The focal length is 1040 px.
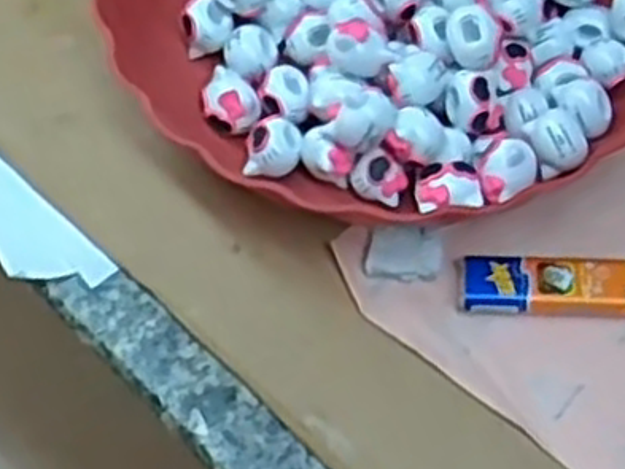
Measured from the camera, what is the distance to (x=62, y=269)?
0.432 meters

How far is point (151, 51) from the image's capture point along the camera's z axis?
0.446 m

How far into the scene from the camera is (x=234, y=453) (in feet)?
1.300

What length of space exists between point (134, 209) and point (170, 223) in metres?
0.017

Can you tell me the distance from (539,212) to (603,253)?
0.031 metres

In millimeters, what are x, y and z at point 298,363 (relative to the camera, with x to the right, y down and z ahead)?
(-4, 48, 404)

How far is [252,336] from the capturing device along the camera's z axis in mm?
410

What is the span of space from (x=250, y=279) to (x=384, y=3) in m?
0.128

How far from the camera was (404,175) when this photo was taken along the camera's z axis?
0.416 meters

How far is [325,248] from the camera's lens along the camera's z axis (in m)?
0.421

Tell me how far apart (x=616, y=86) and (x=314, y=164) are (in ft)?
0.437

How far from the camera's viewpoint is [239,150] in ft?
1.427

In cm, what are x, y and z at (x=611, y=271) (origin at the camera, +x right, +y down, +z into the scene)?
(11.8, 1.5, 40.4)

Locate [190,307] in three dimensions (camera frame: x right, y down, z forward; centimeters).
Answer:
(-4.6, 2.8, 42.0)

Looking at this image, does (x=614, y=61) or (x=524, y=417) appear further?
(x=614, y=61)

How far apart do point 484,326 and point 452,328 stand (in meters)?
0.012

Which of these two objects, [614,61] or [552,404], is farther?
[614,61]

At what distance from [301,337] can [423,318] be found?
4.7 cm

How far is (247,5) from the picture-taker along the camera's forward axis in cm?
44.8

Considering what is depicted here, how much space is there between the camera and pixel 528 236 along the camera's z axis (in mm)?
418
